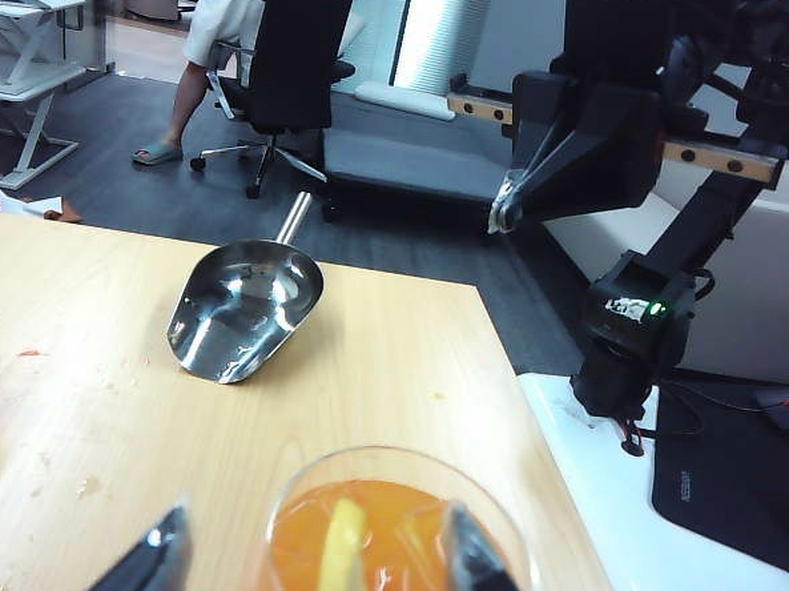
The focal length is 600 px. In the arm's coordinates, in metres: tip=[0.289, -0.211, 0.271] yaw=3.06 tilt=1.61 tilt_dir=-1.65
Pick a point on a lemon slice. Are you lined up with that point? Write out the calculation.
Lemon slice: at (342, 547)
Where the gripper would land if lowered straight down: below the image
Error right in the image ≈ 0.006 m
Error up in the image ≈ 0.035 m
Image right, in the arm's axes = (cos(yaw), sin(yaw)) = (cos(3.06), sin(3.06)) = (-0.997, 0.082)
Image up, in the arm's axes = (-sin(yaw), cos(yaw)) = (-0.082, -0.997)
Move = error right · image right + error up · image up = 0.006 · (-0.997, 0.082) + 0.035 · (-0.082, -0.997) = (-0.009, -0.034) m
Target = tip + move = (0.289, -0.211) + (-0.009, -0.034) = (0.280, -0.245) m
Length of the move = √((-0.009)² + (-0.034)²) = 0.035 m
Lined up (within 0.02 m)? 0.035 ≥ 0.02, so no
